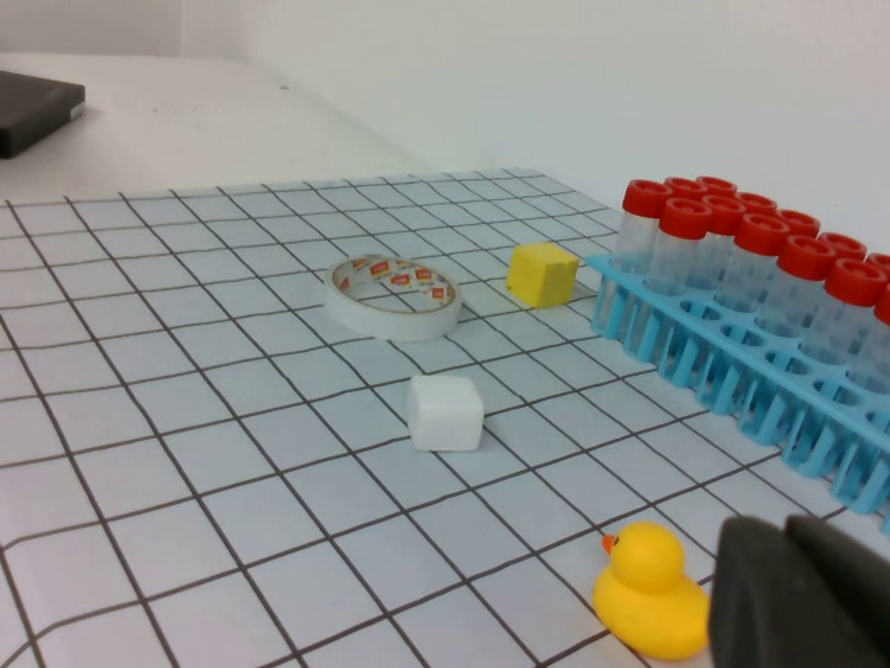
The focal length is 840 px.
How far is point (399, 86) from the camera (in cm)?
103.8
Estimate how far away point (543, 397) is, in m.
0.49
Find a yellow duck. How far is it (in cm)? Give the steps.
Position in the image: (652, 592)
Opposite edges: (601, 619), (688, 578)
Span in the image = sqrt((688 - 601)**2 + (619 - 578)**2) = 96 px
Actual span ~ 3.8 cm
Depth = focal length * actual span / span in the image = 840 * 3.8 / 96 = 33.2 cm
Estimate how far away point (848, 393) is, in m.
0.43
